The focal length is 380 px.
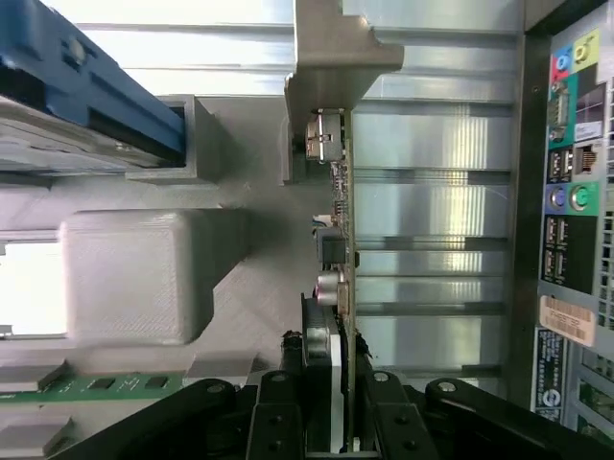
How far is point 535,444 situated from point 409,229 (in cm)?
15.4

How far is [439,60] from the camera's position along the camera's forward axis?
217 mm

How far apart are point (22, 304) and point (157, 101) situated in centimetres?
14.0

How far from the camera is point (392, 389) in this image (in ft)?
0.330

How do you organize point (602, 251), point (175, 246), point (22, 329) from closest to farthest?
point (175, 246) < point (602, 251) < point (22, 329)

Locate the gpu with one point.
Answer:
(342, 206)

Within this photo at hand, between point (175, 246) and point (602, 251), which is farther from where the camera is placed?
point (602, 251)

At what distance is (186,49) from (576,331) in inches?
10.03

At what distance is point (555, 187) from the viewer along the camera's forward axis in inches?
7.78

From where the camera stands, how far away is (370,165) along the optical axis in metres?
0.221

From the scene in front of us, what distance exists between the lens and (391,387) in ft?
0.335

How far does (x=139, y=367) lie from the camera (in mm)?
219

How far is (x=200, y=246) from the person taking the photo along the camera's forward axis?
0.271ft

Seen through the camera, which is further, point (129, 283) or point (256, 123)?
point (256, 123)

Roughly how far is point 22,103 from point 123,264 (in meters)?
0.040

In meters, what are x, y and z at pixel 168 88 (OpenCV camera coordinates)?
(-0.079, -0.084, 0.215)

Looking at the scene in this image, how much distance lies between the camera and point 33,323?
20.1 cm

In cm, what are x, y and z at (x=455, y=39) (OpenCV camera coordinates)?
(8.6, -11.3, 21.6)
